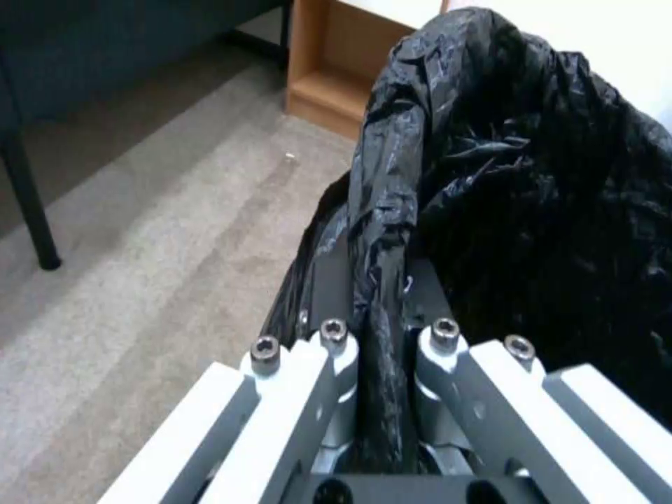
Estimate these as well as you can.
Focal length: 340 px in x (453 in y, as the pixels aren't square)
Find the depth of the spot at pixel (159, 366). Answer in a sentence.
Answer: The camera sees the spot at pixel (159, 366) at a depth of 479 millimeters.
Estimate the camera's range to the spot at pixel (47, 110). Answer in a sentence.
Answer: The camera sees the spot at pixel (47, 110) at a depth of 474 millimeters.
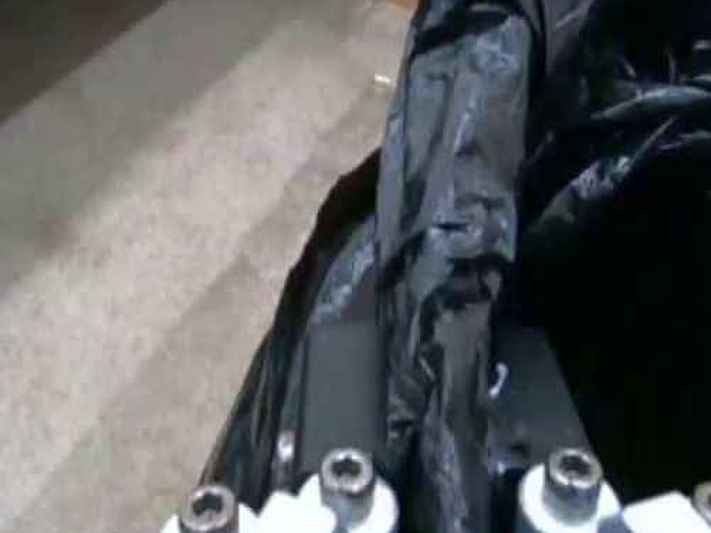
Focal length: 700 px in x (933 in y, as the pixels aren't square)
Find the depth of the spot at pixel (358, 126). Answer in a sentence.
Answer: The camera sees the spot at pixel (358, 126) at a depth of 848 millimeters.
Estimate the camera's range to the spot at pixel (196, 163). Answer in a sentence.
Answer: The camera sees the spot at pixel (196, 163) at a depth of 754 millimeters.
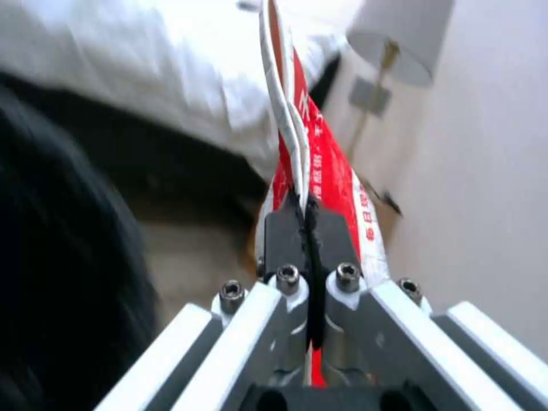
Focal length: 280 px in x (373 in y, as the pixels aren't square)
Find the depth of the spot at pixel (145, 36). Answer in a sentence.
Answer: The camera sees the spot at pixel (145, 36) at a depth of 625 millimeters.
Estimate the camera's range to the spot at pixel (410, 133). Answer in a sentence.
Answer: The camera sees the spot at pixel (410, 133) at a depth of 1115 millimeters.
